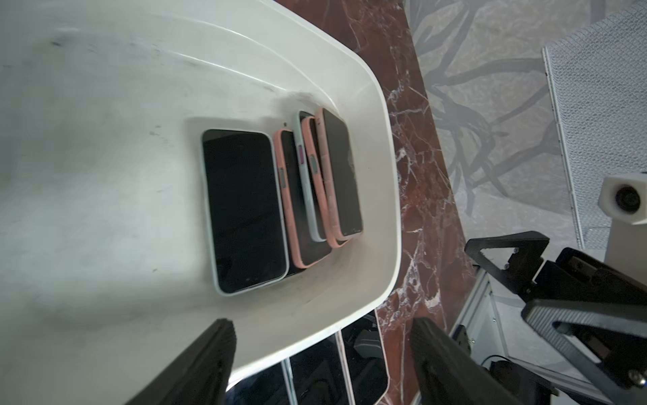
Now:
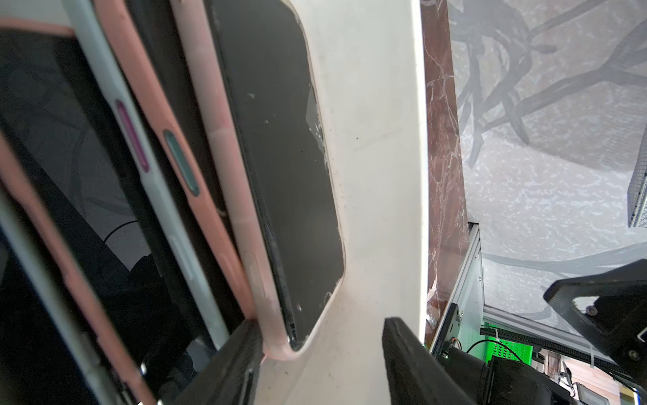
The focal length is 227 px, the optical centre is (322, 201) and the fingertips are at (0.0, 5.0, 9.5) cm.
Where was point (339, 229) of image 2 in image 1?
[360, 208]
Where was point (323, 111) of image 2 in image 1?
[353, 158]
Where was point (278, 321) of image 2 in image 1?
[336, 217]
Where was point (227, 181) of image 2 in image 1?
[325, 170]
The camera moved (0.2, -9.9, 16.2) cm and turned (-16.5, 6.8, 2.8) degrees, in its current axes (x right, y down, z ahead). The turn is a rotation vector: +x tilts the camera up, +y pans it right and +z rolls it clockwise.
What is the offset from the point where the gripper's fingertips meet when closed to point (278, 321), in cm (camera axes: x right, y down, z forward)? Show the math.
Match in image 1: (336, 217)
Lens distortion: small
With the camera's turn undone = (336, 217) rotated by (16.5, -6.8, -2.8) degrees = (308, 151)
Parallax in y = 151 − 321 = -170 px
Pixels from centre = 151 − 201 = -50 px
Depth = (focal length × move down − pixels from centre × move ahead) / parallax = (227 × (-9.9) − (-50) × 16.2) / (-170) = (-2247.3 − (-810)) / (-170) = -1437.3 / (-170) = 8.5 cm
Right of the camera ≈ -1.6 cm
Down from the camera ≈ 4.2 cm
From the fingertips = (right, down, depth) − fingertips = (-1.6, 4.2, 8.5) − (0.0, 5.0, 9.5) = (-1.6, -0.8, -1.0) cm
Would the fingertips close on that exact spot? maybe
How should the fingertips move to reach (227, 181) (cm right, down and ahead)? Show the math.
Match in image 1: (325, 170)
Lens distortion: small
With the camera's turn undone = (325, 170) rotated by (16.5, -6.8, -2.8) degrees = (293, 99)
Parallax in y = 99 − 181 = -82 px
Pixels from centre = 99 − 201 = -102 px
Depth = (focal length × move down − pixels from centre × move ahead) / parallax = (227 × (-9.9) − (-102) × 16.2) / (-82) = (-2247.3 − (-1652.4)) / (-82) = -594.9 / (-82) = 7.3 cm
Right of the camera = (x − centre x) × depth / focal length = (227 − 322) × 7.3 / 227 = -3.1 cm
Down from the camera = (y − centre y) × depth / focal length = (181 − 201) × 7.3 / 227 = -0.6 cm
From the fingertips = (right, down, depth) − fingertips = (-3.1, -0.6, 7.3) − (0.0, 5.0, 9.5) = (-3.1, -5.6, -2.2) cm
Would the fingertips close on that exact spot? no
